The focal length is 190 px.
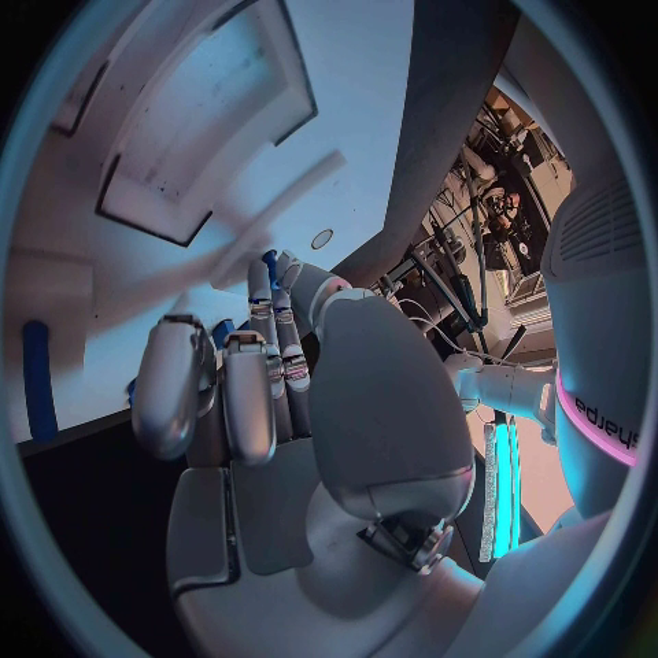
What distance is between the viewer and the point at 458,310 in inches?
21.88

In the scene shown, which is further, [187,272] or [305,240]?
[305,240]

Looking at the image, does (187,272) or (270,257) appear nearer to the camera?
(187,272)

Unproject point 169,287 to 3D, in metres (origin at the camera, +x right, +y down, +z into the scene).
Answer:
(-0.099, -0.021, 0.093)

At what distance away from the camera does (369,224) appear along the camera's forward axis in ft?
0.687

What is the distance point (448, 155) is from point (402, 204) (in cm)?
8.5

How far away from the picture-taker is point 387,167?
132 millimetres

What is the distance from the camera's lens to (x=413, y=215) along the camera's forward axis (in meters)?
0.278

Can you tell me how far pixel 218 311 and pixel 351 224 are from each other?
0.151 meters

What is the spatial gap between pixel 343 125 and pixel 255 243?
80 mm

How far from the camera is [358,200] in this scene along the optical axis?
15.2 cm

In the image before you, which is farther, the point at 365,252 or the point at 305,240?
the point at 365,252

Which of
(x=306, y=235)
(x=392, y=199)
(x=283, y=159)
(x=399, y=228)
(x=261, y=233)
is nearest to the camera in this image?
(x=283, y=159)

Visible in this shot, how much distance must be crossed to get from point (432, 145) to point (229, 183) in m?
0.193

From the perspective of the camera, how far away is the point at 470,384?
0.372m

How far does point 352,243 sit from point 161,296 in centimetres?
21.3

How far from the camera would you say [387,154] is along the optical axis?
11.7 centimetres

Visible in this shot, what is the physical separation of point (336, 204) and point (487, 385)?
1.592ft

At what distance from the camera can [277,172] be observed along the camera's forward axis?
0.272ft

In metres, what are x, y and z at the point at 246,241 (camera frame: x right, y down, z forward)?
(-0.050, -0.045, 0.108)

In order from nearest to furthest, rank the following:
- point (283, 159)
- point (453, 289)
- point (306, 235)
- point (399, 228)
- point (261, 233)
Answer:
point (283, 159) → point (261, 233) → point (306, 235) → point (399, 228) → point (453, 289)

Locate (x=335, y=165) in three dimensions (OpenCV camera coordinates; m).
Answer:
(0.007, -0.084, 0.101)

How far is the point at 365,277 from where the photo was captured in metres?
0.468
